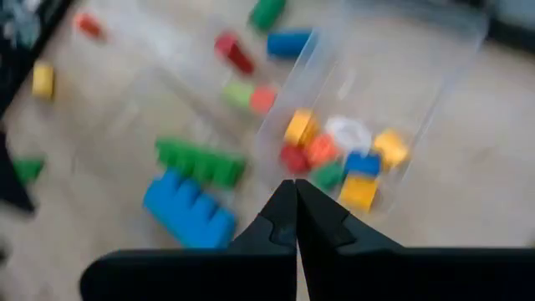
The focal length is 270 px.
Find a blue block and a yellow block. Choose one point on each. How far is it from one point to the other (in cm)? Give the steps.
Blue block: at (199, 222), depth ≈ 32.9 cm
Yellow block: at (359, 188), depth ≈ 27.6 cm
Difference in the image plane ≈ 18.4 cm
Depth difference = 32.9 - 27.6 = 5.3 cm
Straight-line distance = √(difference in the image plane² + depth difference²) = √(18.4² + 5.3²) = 19.1 cm
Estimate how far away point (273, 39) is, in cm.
34.4
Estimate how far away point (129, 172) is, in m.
0.434
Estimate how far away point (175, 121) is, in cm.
42.0
